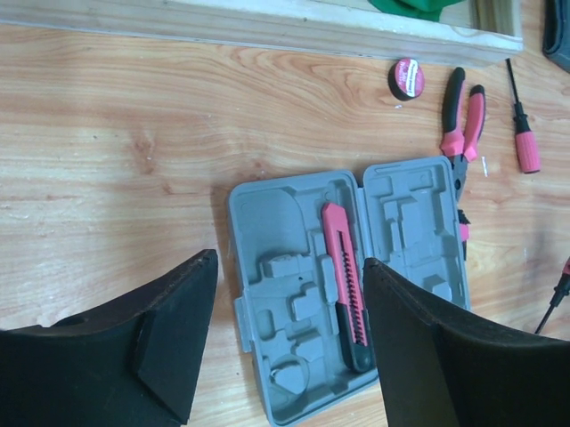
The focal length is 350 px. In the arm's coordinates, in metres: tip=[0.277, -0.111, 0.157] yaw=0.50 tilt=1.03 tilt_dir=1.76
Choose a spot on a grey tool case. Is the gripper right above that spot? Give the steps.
Grey tool case: pixel (403, 211)
Going straight down, the gripper lands at: (208, 251)
Gap right in the picture ≈ 0.189 m
Gap up in the picture ≈ 0.042 m
Picture right, in the arm's axes = (cos(yaw), sin(yaw)) = (cos(0.50), sin(0.50)) = (0.878, 0.479)
Picture up, in the arm's axes = (-sin(yaw), cos(yaw)) = (-0.479, 0.878)
Move = gap right × picture right + gap up × picture up = 0.189 × (0.878, 0.479) + 0.042 × (-0.479, 0.878) = (0.146, 0.127) m
Target = tip + move = (0.277, -0.111) + (0.146, 0.127) = (0.423, 0.016) m
Distance to move = √(0.146² + 0.127²) = 0.194 m
Lined up (within 0.02 m)? 0.194 ≥ 0.02, so no
